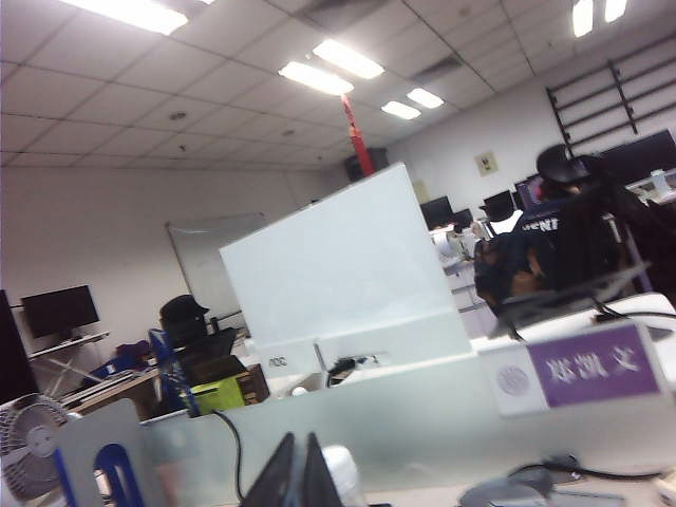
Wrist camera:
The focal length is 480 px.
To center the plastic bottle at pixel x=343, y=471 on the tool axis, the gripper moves 0.5 centimetres to the right and 25.1 centimetres down.
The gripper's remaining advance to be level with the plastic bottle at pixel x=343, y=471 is 16.3 centimetres.
